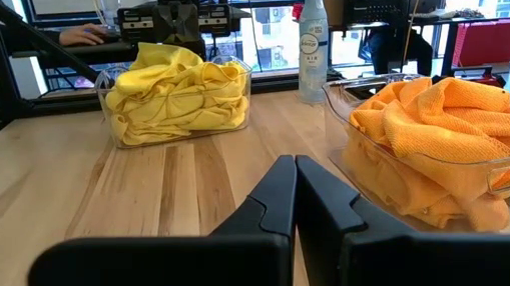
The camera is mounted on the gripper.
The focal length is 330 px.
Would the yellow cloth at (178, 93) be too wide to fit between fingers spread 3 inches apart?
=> Yes
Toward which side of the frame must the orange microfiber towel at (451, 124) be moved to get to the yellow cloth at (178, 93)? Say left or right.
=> Left
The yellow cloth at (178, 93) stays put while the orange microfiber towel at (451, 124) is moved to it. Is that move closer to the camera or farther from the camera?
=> Farther
